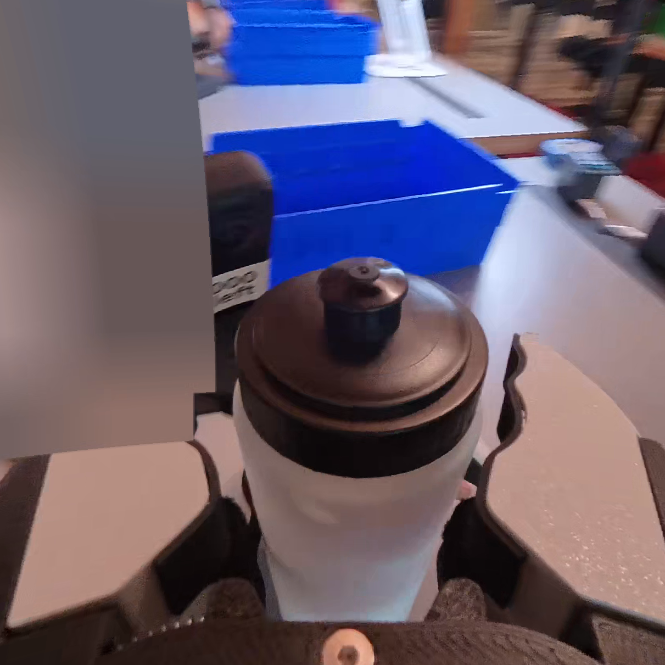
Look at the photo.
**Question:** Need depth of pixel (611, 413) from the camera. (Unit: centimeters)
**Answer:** 9.1

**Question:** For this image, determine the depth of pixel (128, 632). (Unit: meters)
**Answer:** 0.061

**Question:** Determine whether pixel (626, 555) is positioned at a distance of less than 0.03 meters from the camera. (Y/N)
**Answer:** N

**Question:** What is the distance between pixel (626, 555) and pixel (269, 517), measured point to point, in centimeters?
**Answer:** 9.4

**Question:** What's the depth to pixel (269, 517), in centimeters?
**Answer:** 12.9

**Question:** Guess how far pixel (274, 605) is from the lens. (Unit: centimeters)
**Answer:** 22.0

